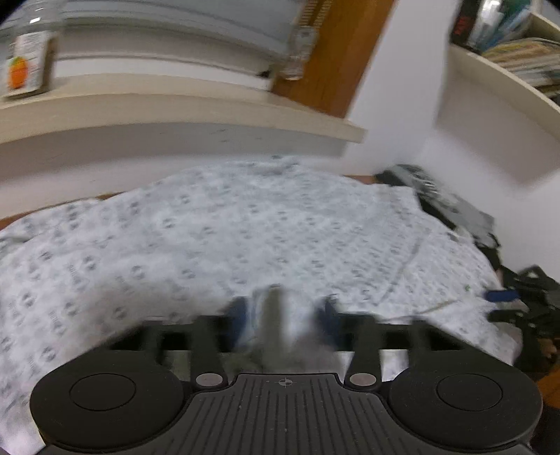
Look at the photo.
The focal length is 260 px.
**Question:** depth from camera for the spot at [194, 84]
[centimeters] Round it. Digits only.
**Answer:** 25

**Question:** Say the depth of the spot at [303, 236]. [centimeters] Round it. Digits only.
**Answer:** 27

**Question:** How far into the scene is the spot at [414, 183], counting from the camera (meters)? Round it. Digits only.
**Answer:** 0.63

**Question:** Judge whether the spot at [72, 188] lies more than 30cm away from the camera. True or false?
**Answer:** False

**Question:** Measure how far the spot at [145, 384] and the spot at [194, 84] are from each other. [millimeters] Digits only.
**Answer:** 294

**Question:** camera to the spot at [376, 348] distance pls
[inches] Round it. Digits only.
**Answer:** 3

